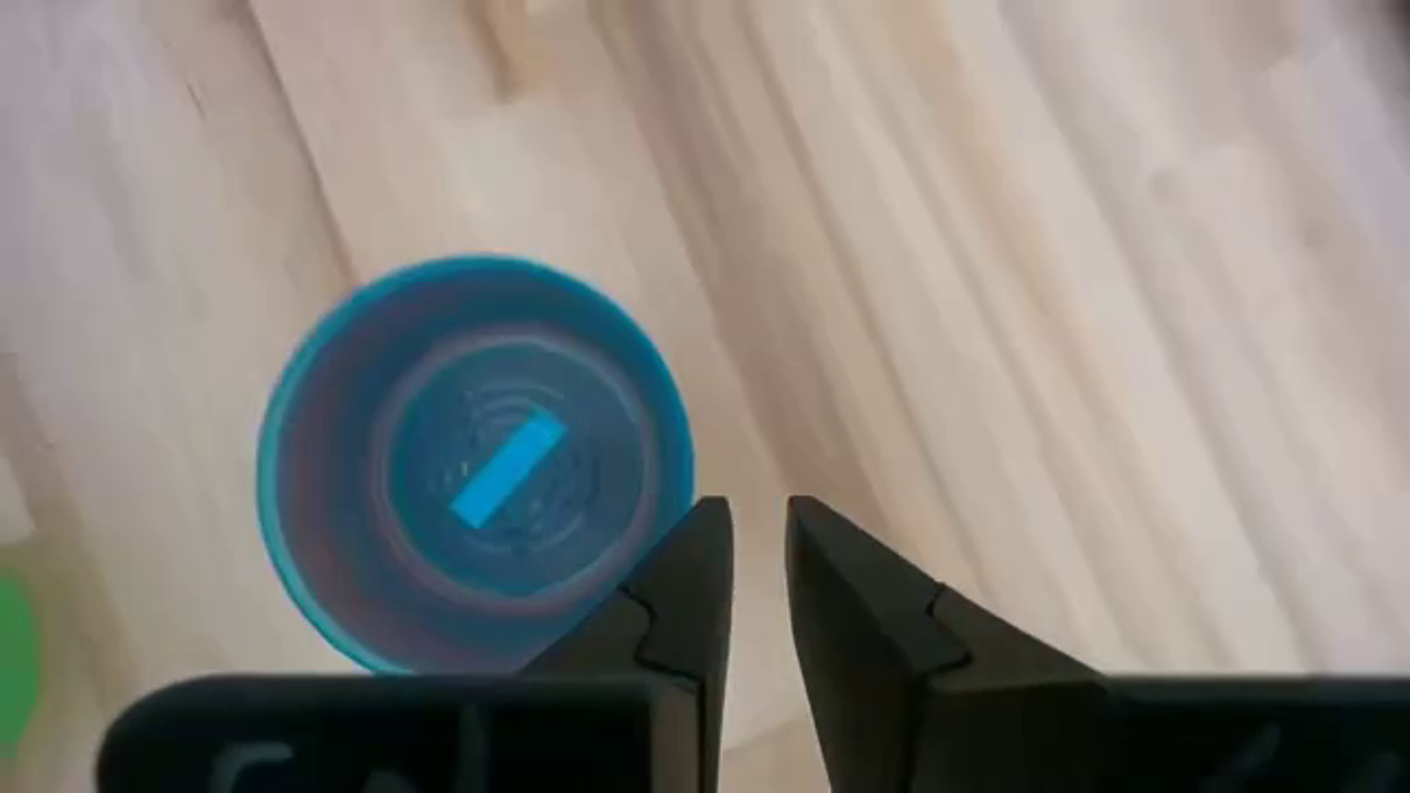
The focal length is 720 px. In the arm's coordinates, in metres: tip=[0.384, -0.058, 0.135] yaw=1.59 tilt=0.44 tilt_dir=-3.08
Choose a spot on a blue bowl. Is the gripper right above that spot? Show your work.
Blue bowl: at (476, 461)
Spot straight below the gripper: (737, 487)
Offset right in the picture ~ -0.087 m
Offset up in the picture ~ 0.009 m
Picture right, in the arm's axes = (cos(yaw), sin(yaw)) = (cos(1.59), sin(1.59)) = (-0.019, 1.000)
Picture up, in the arm's axes = (-sin(yaw), cos(yaw)) = (-1.000, -0.019)
Move = offset right * picture right + offset up * picture up = -0.087 * (-0.019, 1.000) + 0.009 * (-1.000, -0.019) = (-0.007, -0.087) m
New position = tip + move = (0.384, -0.058) + (-0.007, -0.087) = (0.377, -0.145) m
Length of the move = sqrt((-0.007)**2 + (-0.087)**2) = 0.087 m
Lined up (within 0.02 m)? 0.087 >= 0.02, so no
